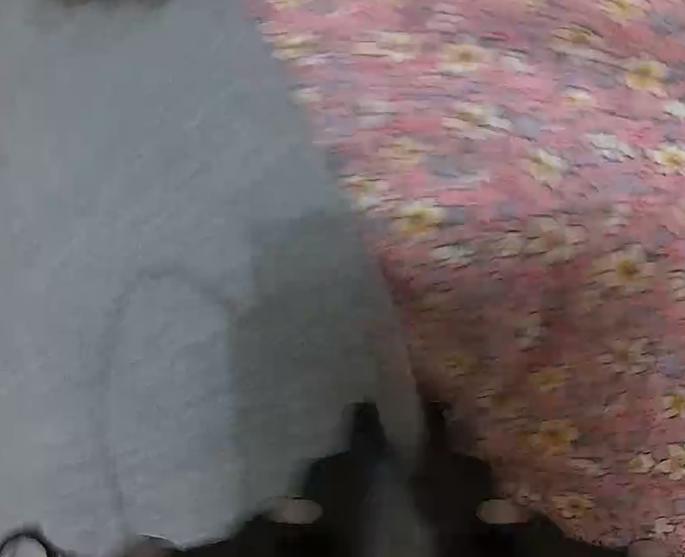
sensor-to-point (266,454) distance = 0.13 m
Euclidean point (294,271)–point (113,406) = 0.08 m
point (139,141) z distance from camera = 0.16 m
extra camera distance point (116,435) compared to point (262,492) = 0.02 m
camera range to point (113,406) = 0.15 m
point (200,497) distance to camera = 0.14 m
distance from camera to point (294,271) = 0.14 m
